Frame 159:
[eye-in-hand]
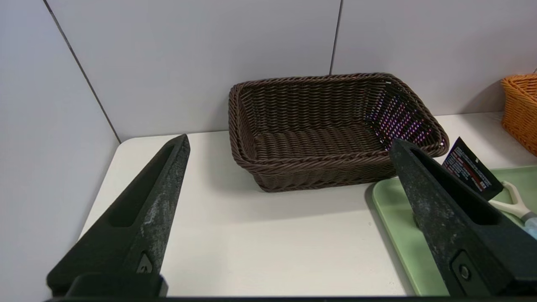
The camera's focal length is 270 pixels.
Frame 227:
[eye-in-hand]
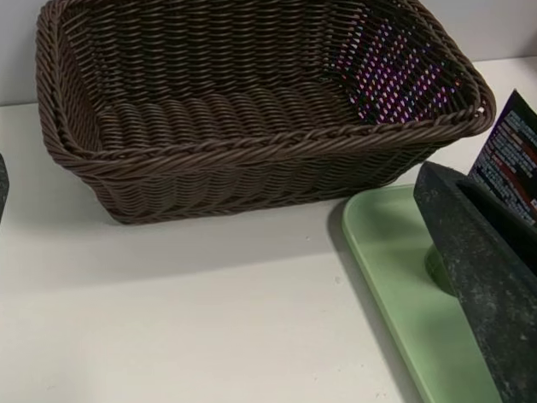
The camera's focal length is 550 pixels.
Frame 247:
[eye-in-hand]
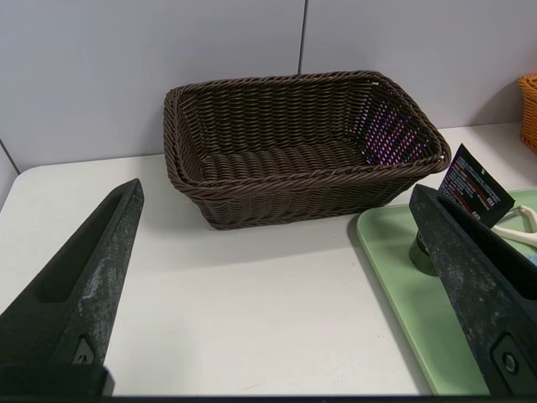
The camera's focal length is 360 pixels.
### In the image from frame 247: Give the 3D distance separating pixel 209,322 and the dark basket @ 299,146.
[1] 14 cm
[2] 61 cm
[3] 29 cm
[3]

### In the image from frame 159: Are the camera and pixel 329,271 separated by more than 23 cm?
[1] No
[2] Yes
[2]

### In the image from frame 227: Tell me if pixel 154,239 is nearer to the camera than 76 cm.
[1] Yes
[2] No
[1]

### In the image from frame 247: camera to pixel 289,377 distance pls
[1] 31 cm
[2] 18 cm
[1]

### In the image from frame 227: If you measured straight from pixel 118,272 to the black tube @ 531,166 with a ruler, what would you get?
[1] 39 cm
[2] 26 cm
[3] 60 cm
[2]

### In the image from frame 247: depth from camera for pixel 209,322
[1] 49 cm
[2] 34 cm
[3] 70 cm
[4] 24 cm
[2]

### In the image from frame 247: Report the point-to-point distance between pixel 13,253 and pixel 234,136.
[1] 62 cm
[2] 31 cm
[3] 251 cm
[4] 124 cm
[2]

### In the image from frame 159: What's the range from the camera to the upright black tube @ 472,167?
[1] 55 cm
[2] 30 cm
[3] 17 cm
[2]

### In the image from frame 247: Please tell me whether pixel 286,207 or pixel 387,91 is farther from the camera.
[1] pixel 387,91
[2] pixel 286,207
[1]

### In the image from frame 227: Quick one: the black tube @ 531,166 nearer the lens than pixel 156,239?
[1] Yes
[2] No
[1]

